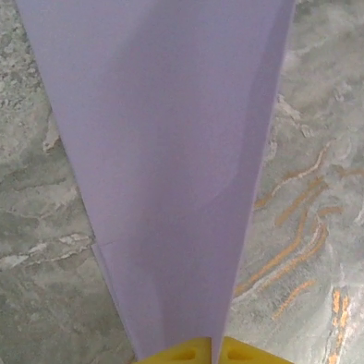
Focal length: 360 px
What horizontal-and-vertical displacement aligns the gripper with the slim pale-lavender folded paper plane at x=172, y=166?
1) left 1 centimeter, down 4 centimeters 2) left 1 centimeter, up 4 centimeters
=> 2)
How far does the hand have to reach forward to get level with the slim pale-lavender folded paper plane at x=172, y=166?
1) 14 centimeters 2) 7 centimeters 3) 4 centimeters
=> 3)
